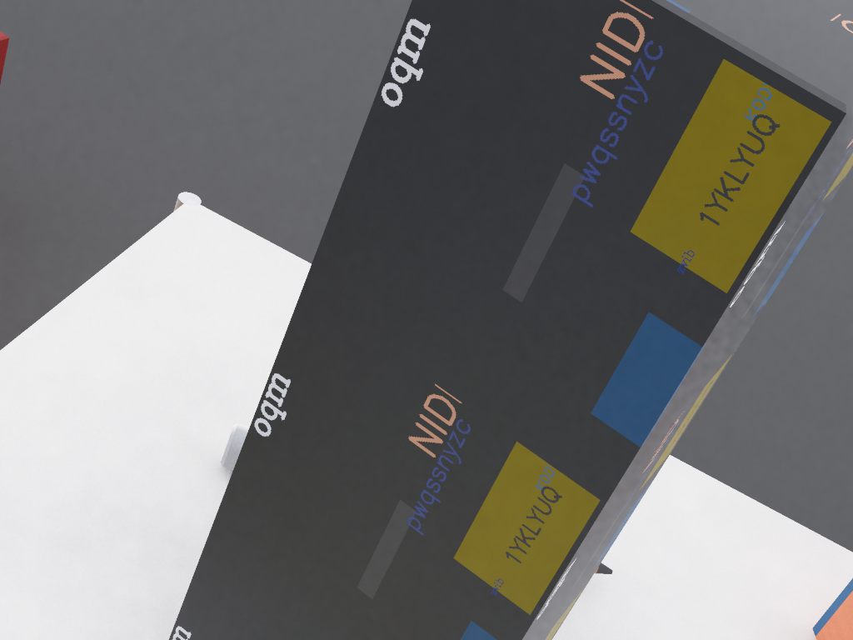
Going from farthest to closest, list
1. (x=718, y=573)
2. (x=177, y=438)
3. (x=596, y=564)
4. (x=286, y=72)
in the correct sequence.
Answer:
(x=286, y=72)
(x=718, y=573)
(x=177, y=438)
(x=596, y=564)

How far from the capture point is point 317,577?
0.268 metres

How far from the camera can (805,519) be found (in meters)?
2.969

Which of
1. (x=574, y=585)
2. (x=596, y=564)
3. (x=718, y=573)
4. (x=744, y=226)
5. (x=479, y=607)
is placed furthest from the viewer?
(x=718, y=573)

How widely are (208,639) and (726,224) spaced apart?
0.158 metres

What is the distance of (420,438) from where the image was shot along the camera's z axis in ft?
0.794

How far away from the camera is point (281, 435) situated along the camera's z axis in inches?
10.21

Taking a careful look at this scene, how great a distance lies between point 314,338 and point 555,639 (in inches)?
6.92

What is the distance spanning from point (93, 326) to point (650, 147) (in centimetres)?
26.3

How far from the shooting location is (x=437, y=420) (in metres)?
0.238

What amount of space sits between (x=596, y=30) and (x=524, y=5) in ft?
0.040

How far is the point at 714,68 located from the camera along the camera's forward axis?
0.190 metres

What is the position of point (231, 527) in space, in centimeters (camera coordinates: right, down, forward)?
(-4.1, 4.3, 27.6)

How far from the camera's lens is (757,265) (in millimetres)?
204

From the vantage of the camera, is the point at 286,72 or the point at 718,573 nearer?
the point at 718,573

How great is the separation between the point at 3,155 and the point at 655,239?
9.684ft

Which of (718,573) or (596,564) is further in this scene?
(718,573)

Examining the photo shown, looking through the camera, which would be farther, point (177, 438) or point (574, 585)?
point (177, 438)

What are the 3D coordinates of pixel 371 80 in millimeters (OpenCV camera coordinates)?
(-161, -705, 3915)

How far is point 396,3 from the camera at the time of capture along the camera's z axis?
174.33 inches

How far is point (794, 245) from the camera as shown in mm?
247

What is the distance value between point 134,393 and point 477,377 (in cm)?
19.9

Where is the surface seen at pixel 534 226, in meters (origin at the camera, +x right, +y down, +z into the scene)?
(0.017, -0.015, 0.214)
